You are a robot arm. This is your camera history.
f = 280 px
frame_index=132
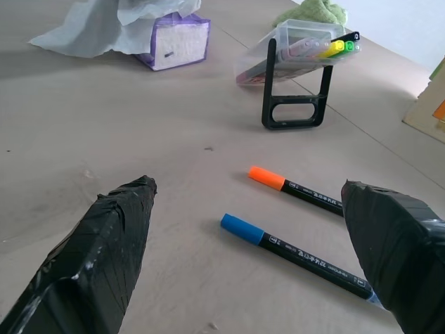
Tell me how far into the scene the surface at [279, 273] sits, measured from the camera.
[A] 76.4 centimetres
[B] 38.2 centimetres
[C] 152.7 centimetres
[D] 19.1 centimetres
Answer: [D] 19.1 centimetres
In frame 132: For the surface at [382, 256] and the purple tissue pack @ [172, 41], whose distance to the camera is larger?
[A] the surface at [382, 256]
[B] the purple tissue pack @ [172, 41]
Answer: [B] the purple tissue pack @ [172, 41]
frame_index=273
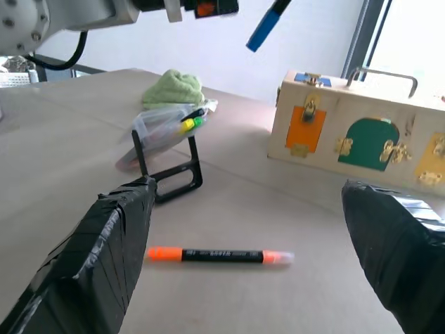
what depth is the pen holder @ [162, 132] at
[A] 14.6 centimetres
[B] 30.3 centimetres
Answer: [B] 30.3 centimetres
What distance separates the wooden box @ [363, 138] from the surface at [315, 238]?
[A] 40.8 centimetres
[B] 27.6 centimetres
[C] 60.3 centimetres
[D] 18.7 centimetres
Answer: [D] 18.7 centimetres
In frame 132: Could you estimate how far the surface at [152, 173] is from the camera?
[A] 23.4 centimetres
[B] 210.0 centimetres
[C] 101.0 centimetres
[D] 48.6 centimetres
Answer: [A] 23.4 centimetres
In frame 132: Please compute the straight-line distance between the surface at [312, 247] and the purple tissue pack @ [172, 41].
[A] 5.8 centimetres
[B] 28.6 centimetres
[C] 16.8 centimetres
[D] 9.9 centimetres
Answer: [B] 28.6 centimetres
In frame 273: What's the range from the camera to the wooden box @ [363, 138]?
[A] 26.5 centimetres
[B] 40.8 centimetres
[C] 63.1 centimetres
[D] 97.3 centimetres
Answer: [B] 40.8 centimetres
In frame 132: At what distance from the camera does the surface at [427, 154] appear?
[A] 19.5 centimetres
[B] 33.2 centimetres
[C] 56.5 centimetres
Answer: [B] 33.2 centimetres
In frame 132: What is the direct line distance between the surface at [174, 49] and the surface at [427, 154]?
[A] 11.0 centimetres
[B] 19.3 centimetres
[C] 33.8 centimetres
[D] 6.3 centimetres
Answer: [C] 33.8 centimetres
